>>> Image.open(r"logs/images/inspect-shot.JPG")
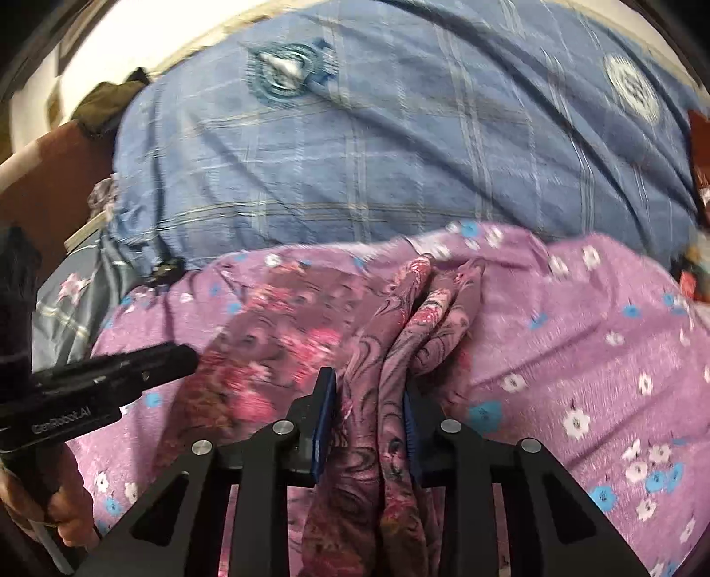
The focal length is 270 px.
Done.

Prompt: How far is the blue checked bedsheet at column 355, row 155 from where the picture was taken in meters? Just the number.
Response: 0.30

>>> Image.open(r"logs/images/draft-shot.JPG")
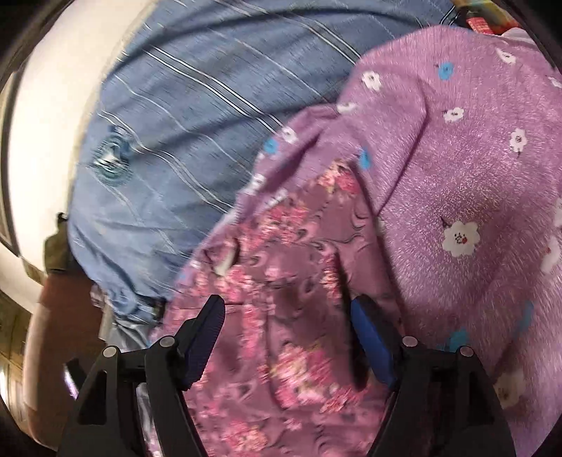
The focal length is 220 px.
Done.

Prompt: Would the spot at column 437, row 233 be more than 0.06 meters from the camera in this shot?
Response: Yes

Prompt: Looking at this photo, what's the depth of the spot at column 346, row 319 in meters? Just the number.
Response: 0.12

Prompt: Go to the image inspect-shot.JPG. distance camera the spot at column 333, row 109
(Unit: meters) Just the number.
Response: 0.28

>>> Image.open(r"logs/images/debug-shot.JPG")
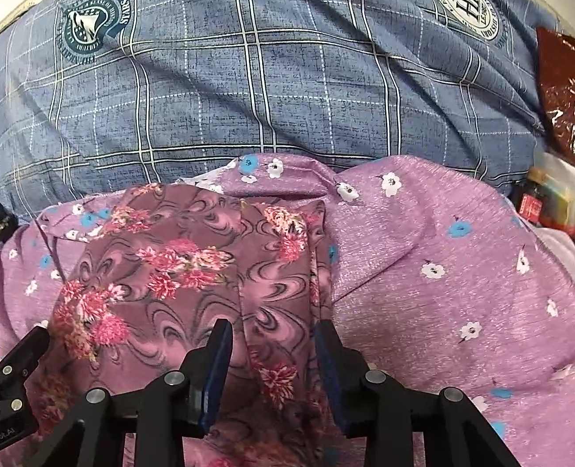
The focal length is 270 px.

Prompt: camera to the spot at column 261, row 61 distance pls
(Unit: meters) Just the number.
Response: 0.26

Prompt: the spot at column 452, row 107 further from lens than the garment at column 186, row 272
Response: Yes

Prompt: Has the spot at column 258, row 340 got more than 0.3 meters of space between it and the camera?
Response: No

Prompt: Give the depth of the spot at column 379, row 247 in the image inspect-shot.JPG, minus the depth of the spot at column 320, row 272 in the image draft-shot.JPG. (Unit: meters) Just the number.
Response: 0.17

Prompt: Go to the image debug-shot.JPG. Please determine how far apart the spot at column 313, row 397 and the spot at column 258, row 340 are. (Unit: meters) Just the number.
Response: 0.05

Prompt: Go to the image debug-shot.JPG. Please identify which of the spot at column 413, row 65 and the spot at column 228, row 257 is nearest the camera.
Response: spot at column 228, row 257

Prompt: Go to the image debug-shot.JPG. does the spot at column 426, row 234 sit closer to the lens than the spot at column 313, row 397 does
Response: No

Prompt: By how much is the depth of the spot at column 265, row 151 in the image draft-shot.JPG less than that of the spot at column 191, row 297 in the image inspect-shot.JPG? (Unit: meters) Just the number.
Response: 0.06

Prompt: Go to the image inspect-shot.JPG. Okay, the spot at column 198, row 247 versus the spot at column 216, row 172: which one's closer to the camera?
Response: spot at column 216, row 172

